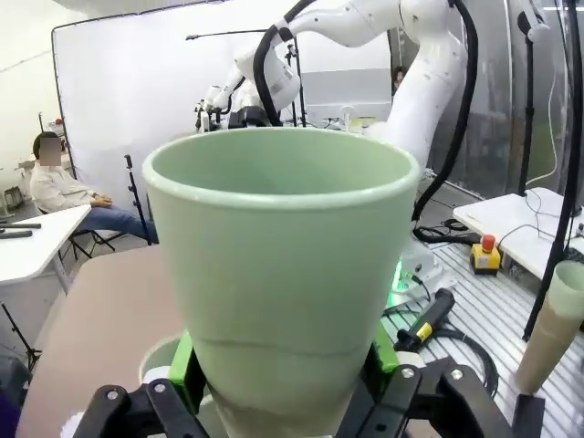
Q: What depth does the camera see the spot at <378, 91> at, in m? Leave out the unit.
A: 2.05
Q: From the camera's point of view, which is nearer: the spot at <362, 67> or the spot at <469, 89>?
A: spot at <469, 89>
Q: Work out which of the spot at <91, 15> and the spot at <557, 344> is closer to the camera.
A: spot at <557, 344>
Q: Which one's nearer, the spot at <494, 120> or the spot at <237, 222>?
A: spot at <237, 222>
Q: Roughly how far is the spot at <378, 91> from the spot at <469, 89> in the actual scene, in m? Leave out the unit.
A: 1.63
